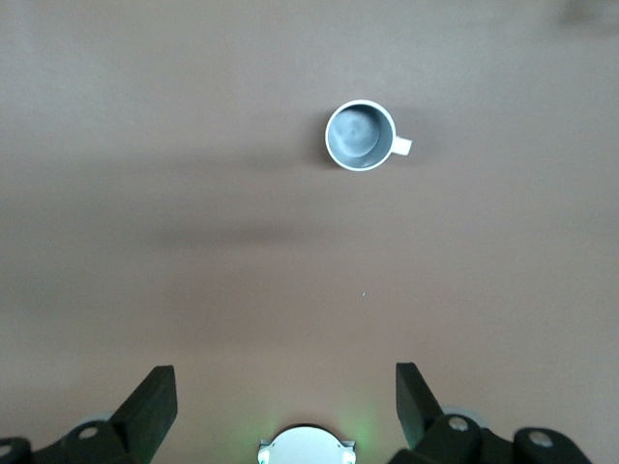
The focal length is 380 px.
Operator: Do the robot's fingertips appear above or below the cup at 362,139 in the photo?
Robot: below
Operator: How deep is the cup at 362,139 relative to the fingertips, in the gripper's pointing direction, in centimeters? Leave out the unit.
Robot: 39.4
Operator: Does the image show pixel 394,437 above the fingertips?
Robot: no
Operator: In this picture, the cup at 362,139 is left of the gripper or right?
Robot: right
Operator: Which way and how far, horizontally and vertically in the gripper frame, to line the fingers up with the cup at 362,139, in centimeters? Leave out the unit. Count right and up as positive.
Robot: (8.7, 15.0)
